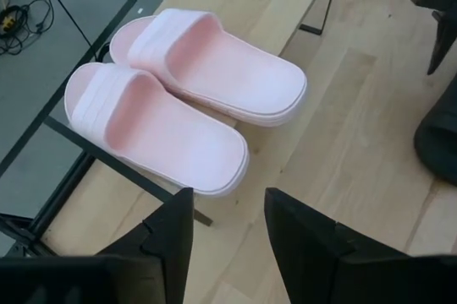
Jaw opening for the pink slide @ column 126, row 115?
Approx. 8 cm

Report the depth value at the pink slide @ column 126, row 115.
Approx. 28 cm

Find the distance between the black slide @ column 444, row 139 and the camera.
Approx. 38 cm

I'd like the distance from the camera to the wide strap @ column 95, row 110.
Approx. 29 cm

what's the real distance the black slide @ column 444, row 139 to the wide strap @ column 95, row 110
Approx. 46 cm

